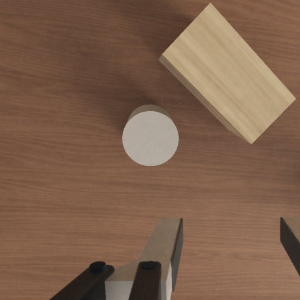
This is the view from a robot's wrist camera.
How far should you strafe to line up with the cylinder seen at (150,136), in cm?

5.8 cm left

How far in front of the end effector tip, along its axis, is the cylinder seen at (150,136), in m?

0.136 m

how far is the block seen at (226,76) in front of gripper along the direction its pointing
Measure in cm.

13.1 cm

